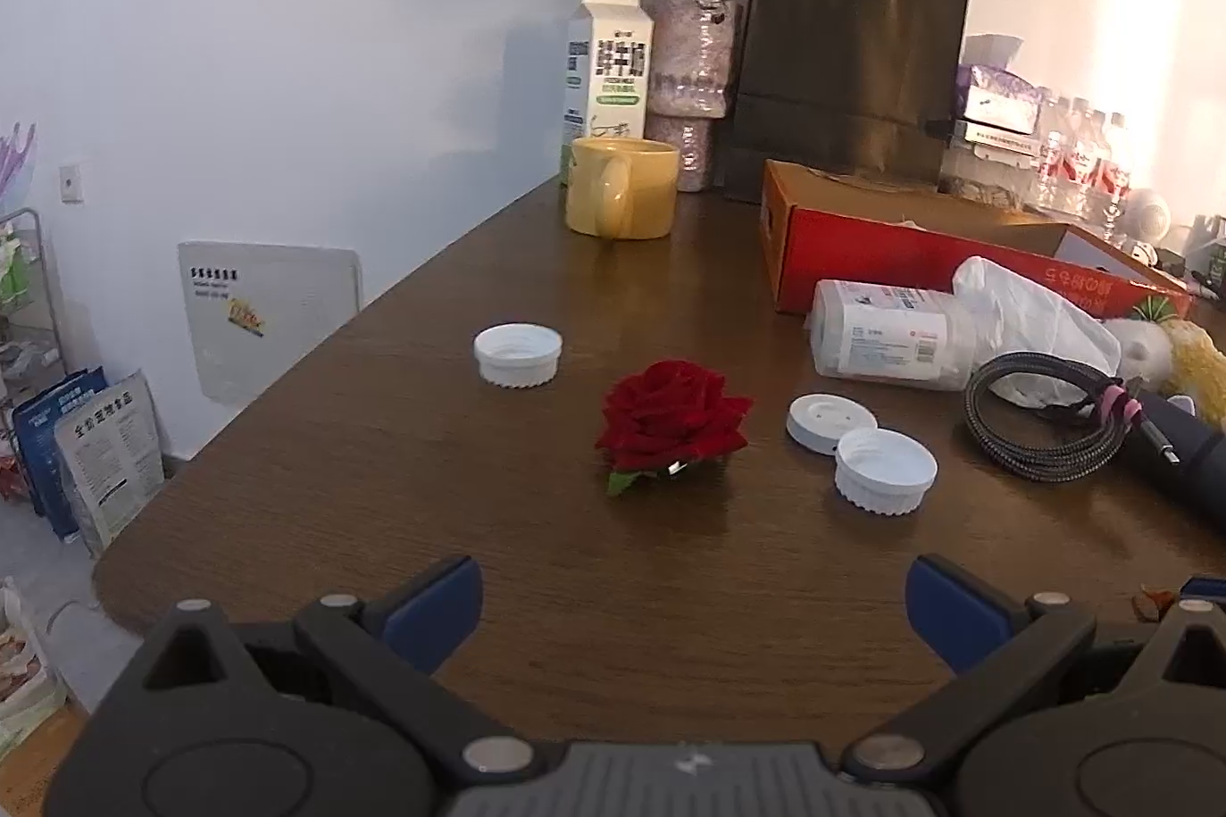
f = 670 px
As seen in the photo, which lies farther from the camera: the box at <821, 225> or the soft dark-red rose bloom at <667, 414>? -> box
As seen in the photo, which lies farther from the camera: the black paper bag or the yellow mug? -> black paper bag
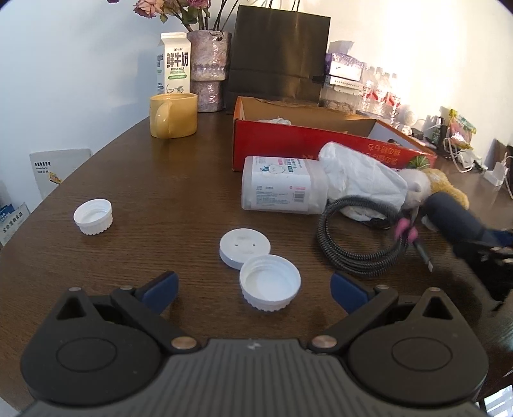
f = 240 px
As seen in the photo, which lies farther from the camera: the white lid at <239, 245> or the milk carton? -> milk carton
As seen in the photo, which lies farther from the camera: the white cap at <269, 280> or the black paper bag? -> black paper bag
